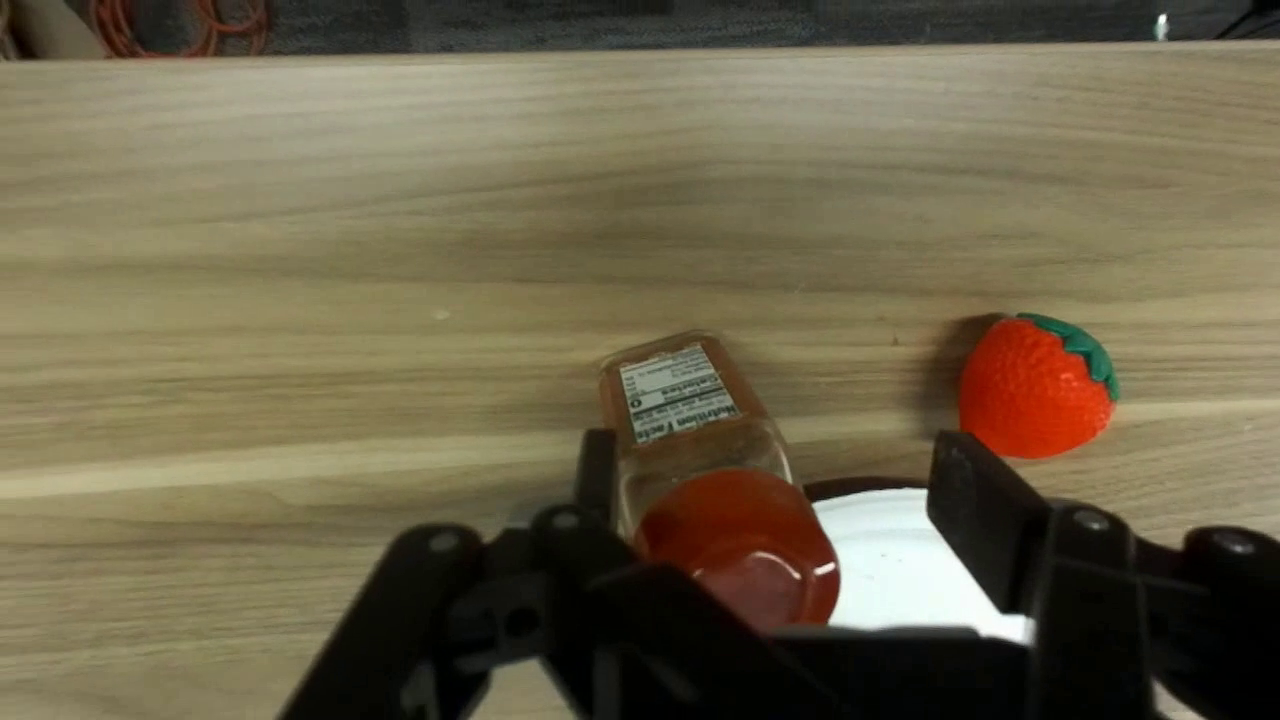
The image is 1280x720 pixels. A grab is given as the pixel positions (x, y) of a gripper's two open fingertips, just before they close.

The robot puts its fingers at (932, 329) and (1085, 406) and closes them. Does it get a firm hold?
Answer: Yes

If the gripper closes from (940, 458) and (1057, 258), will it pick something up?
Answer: Yes

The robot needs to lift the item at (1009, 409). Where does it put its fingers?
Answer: [[952, 442], [1076, 288]]

